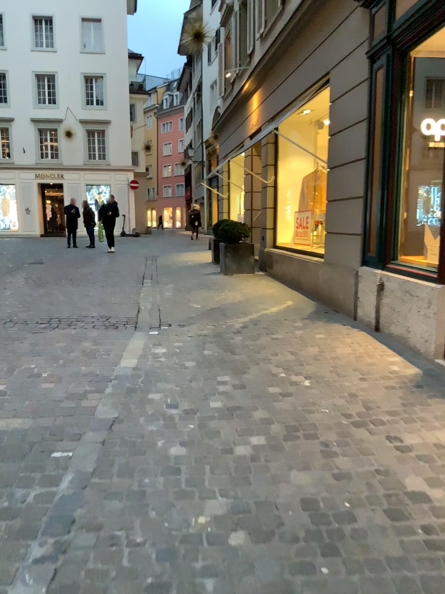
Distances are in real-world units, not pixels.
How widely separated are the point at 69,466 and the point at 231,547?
0.97 m

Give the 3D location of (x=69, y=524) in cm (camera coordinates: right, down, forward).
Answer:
(-60, 93, 196)

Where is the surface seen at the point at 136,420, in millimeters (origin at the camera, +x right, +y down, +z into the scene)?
(-503, 767, 2926)

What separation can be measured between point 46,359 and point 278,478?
243cm

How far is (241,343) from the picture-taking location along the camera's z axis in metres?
4.57

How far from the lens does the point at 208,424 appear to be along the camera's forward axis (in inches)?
113

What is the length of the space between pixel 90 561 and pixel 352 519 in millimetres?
1019

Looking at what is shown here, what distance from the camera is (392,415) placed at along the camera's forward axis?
2.96m

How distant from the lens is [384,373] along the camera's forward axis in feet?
12.1

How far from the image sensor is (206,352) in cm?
430

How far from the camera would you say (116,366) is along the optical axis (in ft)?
12.8

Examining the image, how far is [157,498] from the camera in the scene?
2.13 meters

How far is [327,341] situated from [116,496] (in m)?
2.89

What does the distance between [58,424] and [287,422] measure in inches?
52.3

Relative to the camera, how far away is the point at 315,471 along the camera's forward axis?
2.36 m

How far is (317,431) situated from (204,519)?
1.00 meters

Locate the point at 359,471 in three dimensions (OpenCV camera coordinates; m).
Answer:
(0.66, 0.86, 2.36)

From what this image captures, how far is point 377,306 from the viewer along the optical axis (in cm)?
487
